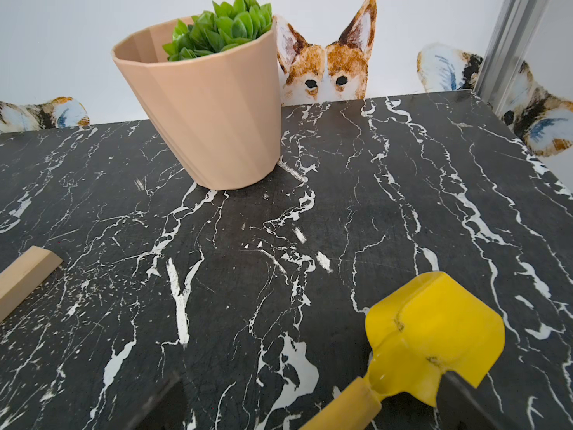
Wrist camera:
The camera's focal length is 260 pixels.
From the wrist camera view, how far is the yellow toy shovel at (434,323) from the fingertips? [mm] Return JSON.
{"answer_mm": 92}
